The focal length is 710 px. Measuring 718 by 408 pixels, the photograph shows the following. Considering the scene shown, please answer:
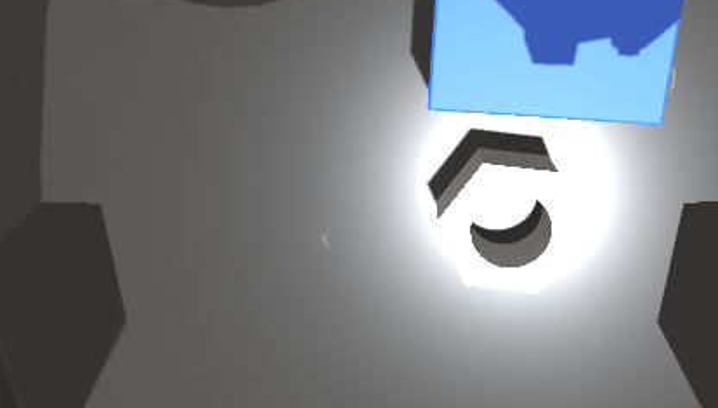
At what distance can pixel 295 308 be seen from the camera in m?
0.247

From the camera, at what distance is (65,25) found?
22.5 centimetres

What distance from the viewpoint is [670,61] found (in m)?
0.176

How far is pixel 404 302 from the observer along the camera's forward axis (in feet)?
0.794

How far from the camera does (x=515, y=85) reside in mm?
182

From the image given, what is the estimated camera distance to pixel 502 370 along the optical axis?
0.807 ft

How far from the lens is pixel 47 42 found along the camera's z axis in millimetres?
227

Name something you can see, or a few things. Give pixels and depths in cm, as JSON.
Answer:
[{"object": "block", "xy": [554, 39], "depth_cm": 17.8}, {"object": "nut", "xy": [524, 254], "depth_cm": 21.9}]

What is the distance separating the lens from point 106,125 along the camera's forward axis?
233mm
